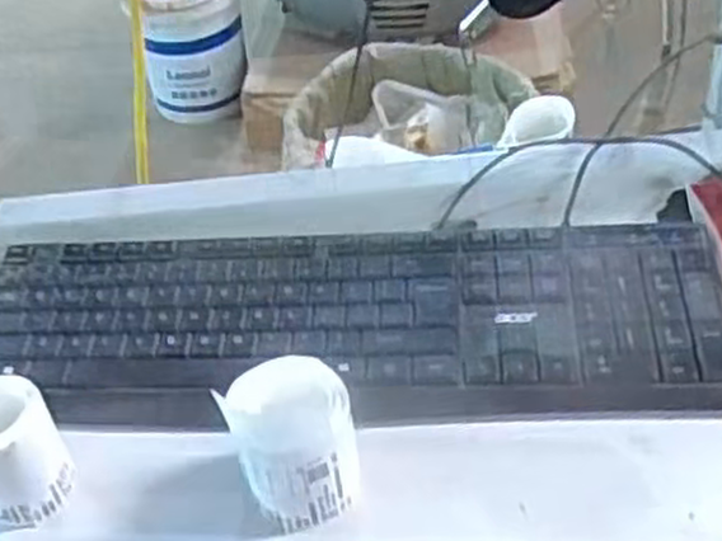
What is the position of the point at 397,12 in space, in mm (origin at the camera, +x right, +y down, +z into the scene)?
(83, -597, 2314)

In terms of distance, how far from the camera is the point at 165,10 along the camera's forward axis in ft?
7.89

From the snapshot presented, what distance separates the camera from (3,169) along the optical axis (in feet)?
8.20

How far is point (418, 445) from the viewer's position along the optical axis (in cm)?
49.9

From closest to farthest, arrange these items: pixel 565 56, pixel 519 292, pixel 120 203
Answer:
pixel 519 292, pixel 120 203, pixel 565 56

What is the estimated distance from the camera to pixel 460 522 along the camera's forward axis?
1.598ft

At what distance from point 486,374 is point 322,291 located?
0.11 metres

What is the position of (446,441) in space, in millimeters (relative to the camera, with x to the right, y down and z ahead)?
(43, 85, 502)

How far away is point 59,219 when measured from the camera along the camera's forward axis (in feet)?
2.13

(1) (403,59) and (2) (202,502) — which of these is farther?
(1) (403,59)

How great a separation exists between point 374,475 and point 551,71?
79.15 inches

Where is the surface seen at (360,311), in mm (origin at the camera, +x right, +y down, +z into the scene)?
(0, 23, 556)

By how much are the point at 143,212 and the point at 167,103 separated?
6.116 ft

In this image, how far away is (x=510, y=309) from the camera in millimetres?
548

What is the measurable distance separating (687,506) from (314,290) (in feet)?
0.74

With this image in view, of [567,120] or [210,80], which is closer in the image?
[567,120]

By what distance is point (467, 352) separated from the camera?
52.9 centimetres

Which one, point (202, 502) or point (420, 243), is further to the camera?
point (420, 243)

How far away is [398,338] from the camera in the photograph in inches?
21.24

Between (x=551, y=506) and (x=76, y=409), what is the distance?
252mm

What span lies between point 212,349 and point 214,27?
1992 mm

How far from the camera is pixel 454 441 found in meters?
0.50

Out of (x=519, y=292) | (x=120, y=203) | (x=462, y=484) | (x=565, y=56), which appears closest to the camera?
(x=462, y=484)
